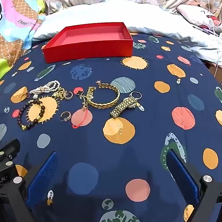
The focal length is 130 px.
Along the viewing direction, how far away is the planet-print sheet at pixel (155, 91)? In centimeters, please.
Approximately 24.5 cm.
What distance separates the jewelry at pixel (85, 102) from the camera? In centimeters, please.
That's 22.9 cm.
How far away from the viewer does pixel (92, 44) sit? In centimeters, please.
Around 29.6 cm.
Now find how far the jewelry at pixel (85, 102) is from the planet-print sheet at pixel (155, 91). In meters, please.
I'd say 0.134 m.
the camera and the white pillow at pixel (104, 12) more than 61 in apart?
no
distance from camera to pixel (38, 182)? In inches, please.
Roughly 2.7 in.
